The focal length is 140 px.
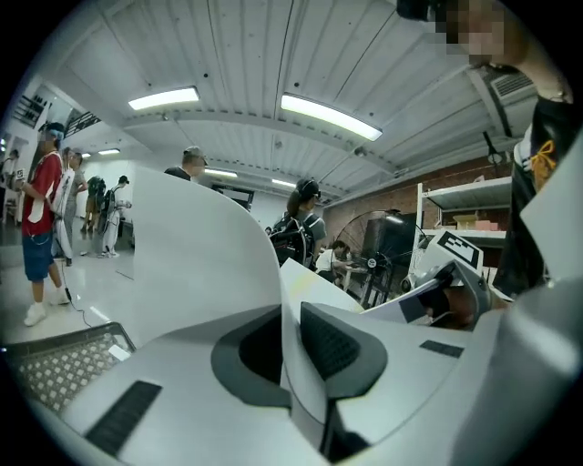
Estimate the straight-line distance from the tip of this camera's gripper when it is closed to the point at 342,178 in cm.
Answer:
399.1

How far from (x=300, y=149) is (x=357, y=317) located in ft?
10.20

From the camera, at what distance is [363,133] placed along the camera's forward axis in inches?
53.40

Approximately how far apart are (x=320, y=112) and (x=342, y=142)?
102.9 cm

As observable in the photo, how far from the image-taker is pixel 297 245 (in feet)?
2.63

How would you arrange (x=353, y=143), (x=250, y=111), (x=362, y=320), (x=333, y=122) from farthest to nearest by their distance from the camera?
(x=353, y=143), (x=250, y=111), (x=333, y=122), (x=362, y=320)

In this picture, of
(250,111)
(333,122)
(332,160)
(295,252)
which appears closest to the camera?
(295,252)

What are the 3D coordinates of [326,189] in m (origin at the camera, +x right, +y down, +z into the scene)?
(1.038, -1.430, 4.210)

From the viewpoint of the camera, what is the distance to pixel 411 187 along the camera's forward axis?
2082mm

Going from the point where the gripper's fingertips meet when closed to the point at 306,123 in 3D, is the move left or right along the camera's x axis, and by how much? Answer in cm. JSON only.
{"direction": "right", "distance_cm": 18.9}

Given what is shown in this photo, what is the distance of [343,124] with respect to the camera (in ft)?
4.29

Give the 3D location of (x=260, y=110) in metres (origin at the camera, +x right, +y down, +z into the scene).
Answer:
(-0.504, -1.898, 1.651)

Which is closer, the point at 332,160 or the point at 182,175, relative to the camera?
the point at 182,175

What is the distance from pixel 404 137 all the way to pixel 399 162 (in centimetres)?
73.1

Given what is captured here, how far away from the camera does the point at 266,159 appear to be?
10.612ft

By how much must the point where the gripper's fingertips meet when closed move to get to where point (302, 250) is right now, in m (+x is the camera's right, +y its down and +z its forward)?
(0.043, 0.041, 0.674)

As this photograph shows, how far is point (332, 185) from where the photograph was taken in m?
4.13

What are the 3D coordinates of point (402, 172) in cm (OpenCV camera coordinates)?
(210.9, -121.4, 214.5)

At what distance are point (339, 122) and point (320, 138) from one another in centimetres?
72.9

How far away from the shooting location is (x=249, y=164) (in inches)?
142.52

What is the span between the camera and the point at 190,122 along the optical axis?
1.69 metres

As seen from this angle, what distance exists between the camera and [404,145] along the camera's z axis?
1.65 meters

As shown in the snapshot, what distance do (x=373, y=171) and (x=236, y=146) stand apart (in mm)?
3206

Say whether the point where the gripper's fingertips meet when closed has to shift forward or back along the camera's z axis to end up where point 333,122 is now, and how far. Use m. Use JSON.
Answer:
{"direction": "forward", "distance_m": 1.213}

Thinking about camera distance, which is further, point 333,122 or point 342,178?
point 342,178

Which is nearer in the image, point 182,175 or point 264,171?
point 182,175

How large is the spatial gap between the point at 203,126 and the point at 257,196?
118.73 inches
